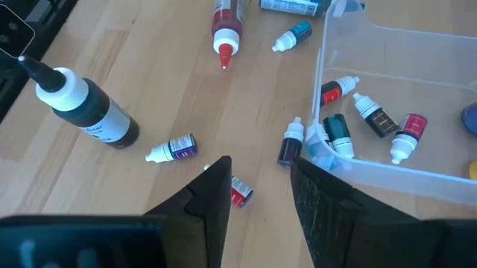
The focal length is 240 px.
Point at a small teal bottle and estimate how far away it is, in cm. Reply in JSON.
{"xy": [297, 34], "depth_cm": 26.4}
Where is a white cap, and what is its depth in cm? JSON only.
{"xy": [367, 106], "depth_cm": 22.8}
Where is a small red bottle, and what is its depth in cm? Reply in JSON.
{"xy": [227, 21], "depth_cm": 25.5}
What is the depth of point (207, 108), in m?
0.254
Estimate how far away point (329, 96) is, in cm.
23.2
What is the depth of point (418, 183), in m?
0.184
